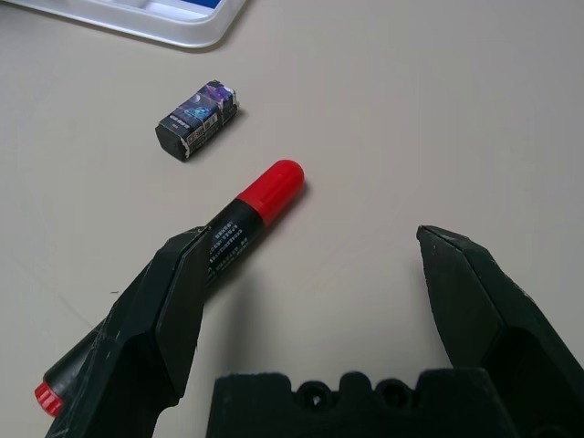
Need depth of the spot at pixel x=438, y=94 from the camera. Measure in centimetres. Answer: 20.7 cm
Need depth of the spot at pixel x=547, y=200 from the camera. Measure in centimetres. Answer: 17.6 cm
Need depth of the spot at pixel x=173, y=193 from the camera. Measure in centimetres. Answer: 16.6 cm
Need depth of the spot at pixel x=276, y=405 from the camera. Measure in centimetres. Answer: 5.8 cm
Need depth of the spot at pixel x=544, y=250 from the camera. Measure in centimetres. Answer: 16.2 cm
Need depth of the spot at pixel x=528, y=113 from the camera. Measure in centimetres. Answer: 20.4 cm
